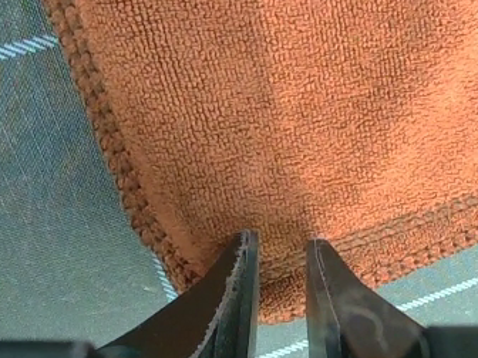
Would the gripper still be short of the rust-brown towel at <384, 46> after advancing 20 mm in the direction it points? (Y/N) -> Y
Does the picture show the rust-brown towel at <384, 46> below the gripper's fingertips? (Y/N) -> N
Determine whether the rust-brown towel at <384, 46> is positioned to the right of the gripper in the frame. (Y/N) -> Y
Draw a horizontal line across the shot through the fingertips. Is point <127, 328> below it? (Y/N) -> Y
